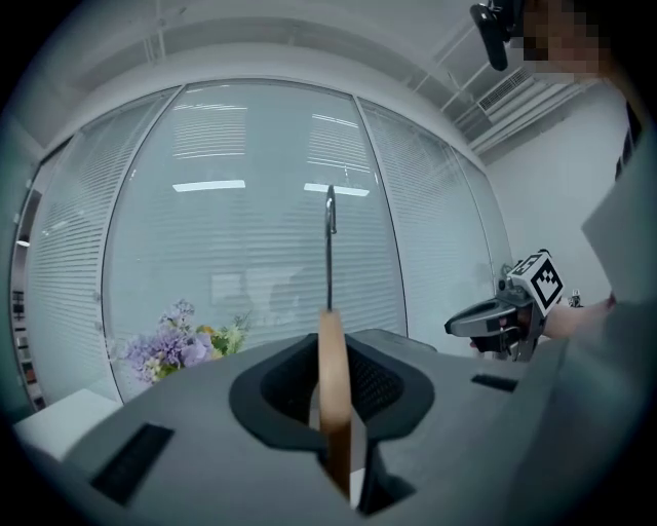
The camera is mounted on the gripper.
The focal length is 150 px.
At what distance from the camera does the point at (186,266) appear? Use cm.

34.7 centimetres.

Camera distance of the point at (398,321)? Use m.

0.542 metres.

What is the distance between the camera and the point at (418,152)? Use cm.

85.2 centimetres.

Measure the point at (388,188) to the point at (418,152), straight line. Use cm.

57.4 centimetres.

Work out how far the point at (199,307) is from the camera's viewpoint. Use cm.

34.3 centimetres.

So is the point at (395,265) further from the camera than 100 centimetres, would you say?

No.

